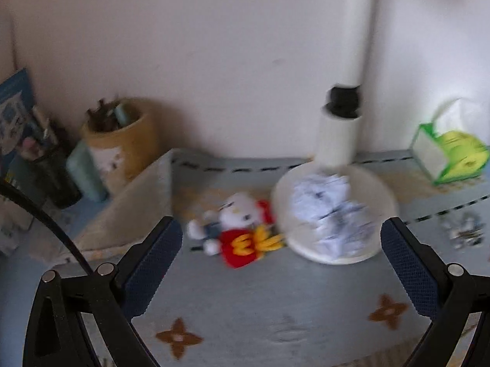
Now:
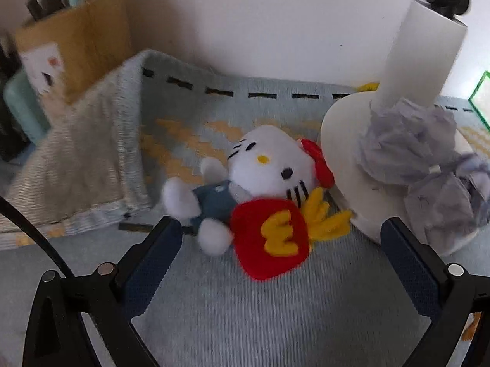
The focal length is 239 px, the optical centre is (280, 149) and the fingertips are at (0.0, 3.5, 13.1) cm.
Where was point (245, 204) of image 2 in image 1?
[226, 232]
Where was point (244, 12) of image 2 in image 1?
[226, 117]
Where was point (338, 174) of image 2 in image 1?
[279, 217]
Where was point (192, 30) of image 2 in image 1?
[195, 128]
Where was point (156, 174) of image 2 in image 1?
[181, 218]
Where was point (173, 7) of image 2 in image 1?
[181, 115]
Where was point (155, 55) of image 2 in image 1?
[176, 151]
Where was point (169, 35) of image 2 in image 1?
[181, 132]
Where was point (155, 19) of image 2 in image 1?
[171, 122]
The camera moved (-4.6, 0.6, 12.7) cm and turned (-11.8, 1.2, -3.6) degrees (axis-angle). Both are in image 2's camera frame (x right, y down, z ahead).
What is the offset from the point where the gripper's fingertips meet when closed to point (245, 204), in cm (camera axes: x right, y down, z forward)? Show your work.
Same point in image 1: (226, 232)
Lens distortion: too large to triangulate
Estimated depth ≈ 10.7 cm
Right of the camera = (x - centre x) * depth / focal length = (245 - 280) * 10.7 / 239 = -1.6 cm
Down from the camera = (y - centre y) * depth / focal length = (204 - 149) * 10.7 / 239 = 2.5 cm
Offset = (right, down, depth) - fingertips = (-1.6, 2.5, 10.7) - (0.0, 3.5, 13.1) = (-1.6, -1.0, -2.4) cm
Would the fingertips close on that exact spot? maybe
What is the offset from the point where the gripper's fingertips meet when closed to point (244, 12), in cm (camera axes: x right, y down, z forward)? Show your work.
Same point in image 1: (226, 117)
Lens distortion: too large to triangulate
Estimated depth ≈ 18.4 cm
Right of the camera ≈ -3.2 cm
Down from the camera ≈ -12.0 cm
Offset = (right, down, depth) - fingertips = (-3.2, -12.0, 18.4) - (0.0, 3.5, 13.1) = (-3.2, -15.5, 5.3) cm
Would the fingertips close on that exact spot? no
